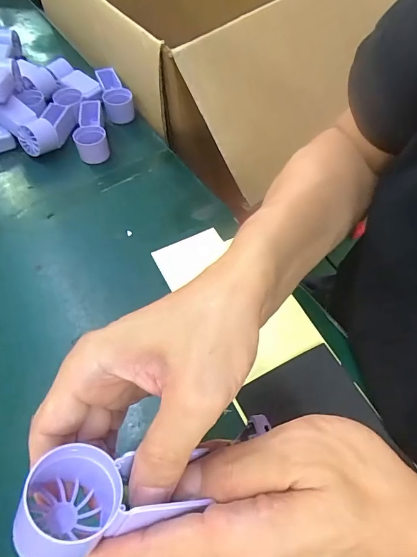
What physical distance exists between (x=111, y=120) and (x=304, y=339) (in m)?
0.405

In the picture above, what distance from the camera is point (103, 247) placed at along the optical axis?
41.6cm

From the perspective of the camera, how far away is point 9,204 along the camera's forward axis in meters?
0.451

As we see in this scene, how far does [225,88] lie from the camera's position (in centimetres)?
48.9

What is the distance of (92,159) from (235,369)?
40.7 centimetres

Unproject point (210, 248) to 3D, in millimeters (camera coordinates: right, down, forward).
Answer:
(2, -35, 419)

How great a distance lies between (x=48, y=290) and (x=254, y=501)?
1.005ft

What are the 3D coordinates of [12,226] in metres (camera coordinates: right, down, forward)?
(-0.229, -0.061, 0.432)

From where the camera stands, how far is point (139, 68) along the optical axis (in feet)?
1.687

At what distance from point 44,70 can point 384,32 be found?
486 millimetres

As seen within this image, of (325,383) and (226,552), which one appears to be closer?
(226,552)

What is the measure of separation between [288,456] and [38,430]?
11.7 cm

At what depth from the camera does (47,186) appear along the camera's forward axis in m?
0.469

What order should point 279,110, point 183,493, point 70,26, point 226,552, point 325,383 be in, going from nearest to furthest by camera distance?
point 226,552, point 183,493, point 325,383, point 279,110, point 70,26

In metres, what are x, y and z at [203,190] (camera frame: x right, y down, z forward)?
(-0.006, -0.110, 0.458)

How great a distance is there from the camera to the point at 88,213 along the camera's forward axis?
1.458 ft

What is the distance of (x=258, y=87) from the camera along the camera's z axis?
50.9 cm

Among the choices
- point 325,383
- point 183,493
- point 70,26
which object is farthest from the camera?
point 70,26

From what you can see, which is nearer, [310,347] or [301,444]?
[301,444]

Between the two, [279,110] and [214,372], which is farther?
[279,110]

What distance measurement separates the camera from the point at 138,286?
392 millimetres

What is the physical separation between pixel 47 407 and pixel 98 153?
0.382 meters

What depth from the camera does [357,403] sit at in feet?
1.072
